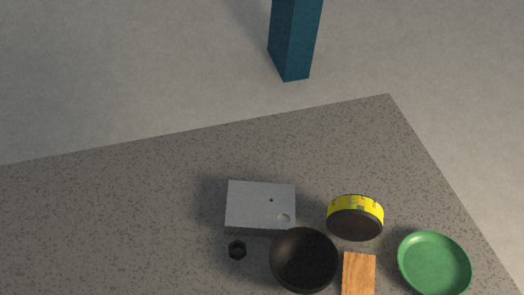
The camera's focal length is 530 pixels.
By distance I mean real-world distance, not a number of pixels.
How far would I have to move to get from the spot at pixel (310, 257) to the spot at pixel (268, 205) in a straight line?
4.1 inches.
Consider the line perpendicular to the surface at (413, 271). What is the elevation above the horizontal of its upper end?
90°.
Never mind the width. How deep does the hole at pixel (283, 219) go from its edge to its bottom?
0.2 inches.
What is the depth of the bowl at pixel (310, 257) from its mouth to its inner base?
1.6 inches.
